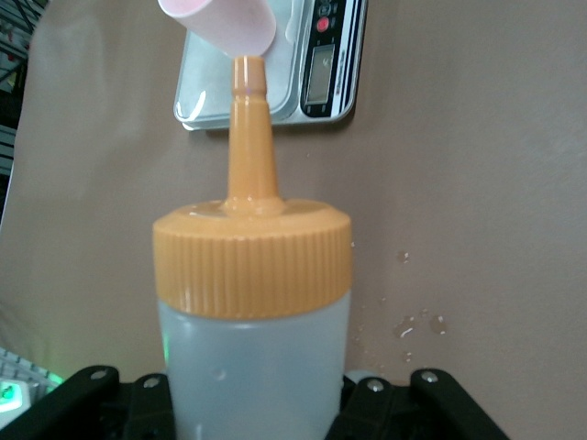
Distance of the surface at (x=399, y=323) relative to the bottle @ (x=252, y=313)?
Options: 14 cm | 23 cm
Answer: 23 cm
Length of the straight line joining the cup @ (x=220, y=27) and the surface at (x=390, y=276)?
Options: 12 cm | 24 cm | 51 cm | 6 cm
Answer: 24 cm
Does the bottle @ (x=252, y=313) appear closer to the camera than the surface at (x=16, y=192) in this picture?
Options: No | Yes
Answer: Yes
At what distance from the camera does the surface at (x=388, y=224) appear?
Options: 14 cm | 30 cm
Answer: 30 cm
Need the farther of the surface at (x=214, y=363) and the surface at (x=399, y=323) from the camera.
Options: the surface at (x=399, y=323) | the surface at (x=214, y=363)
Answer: the surface at (x=399, y=323)
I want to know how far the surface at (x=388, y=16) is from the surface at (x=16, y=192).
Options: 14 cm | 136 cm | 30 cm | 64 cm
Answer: 64 cm
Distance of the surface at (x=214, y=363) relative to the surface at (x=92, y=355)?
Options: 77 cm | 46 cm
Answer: 46 cm
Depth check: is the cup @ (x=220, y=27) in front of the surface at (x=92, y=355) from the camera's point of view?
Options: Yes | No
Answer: Yes
